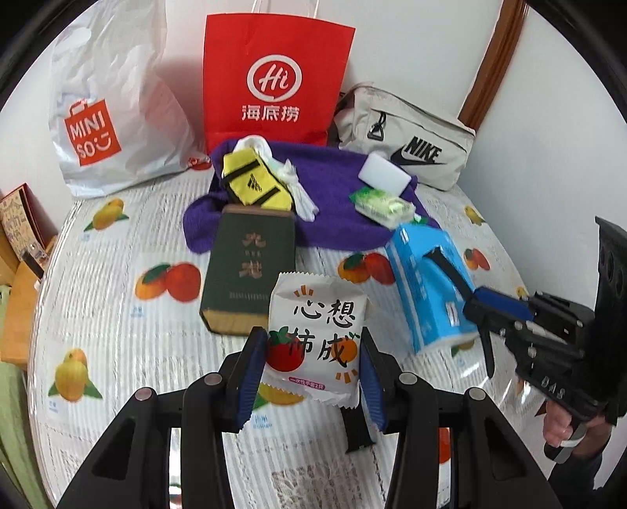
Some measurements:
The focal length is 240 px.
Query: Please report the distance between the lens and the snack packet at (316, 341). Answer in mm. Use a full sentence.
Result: In this image, the depth of the snack packet at (316, 341) is roughly 110 millimeters.
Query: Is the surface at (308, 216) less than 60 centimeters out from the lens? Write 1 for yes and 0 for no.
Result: 1
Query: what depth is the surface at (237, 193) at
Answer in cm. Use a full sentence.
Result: From the lens, the surface at (237, 193) is about 26.9 centimeters away.
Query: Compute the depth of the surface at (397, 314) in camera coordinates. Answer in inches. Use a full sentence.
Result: The surface at (397, 314) appears at a camera distance of 10.9 inches.
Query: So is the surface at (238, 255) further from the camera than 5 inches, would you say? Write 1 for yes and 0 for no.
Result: 1
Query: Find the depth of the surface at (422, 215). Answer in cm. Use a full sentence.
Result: In camera coordinates, the surface at (422, 215) has a depth of 35.5 centimeters.
